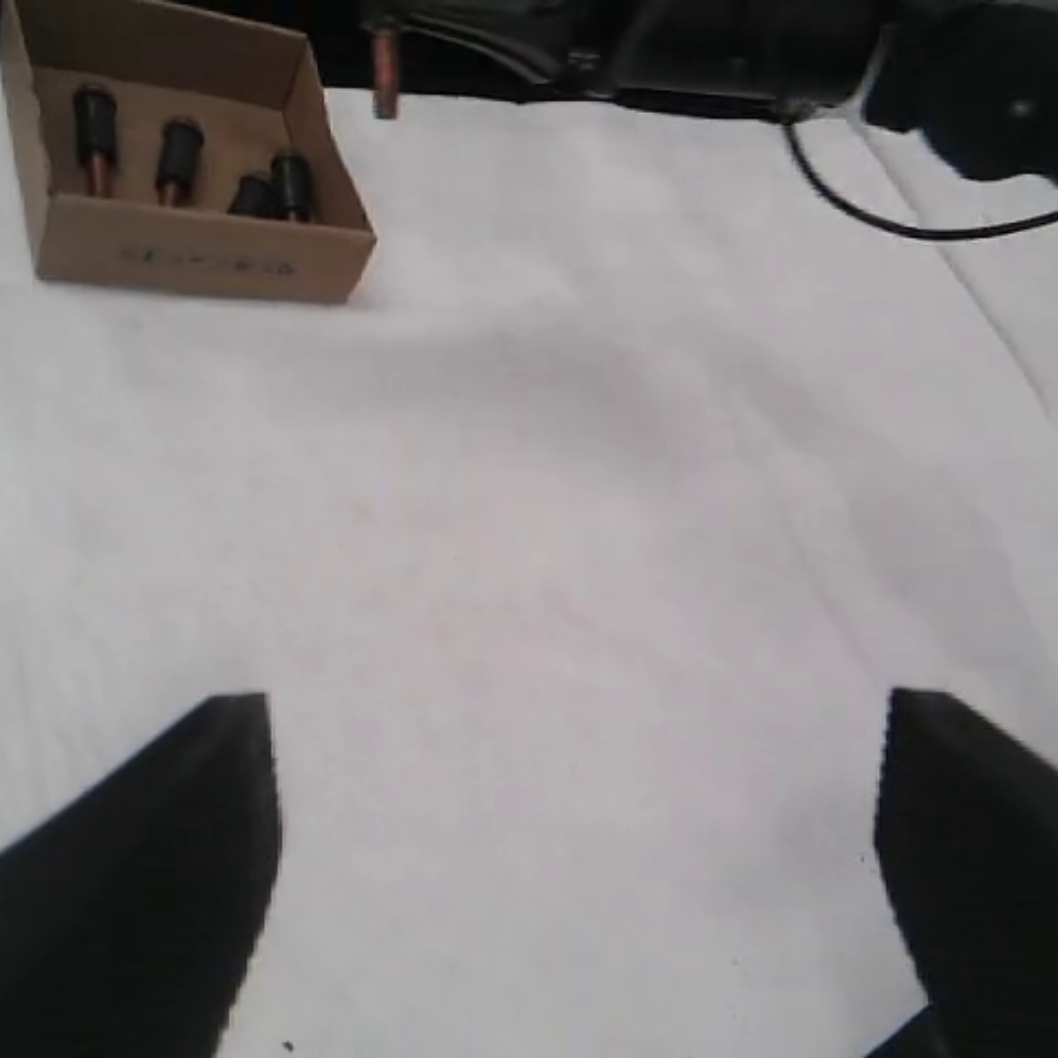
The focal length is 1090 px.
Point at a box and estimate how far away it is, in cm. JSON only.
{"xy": [190, 263], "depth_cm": 50.5}
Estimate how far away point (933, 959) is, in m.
0.106
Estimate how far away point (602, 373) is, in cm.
63.3
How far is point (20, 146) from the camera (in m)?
0.510
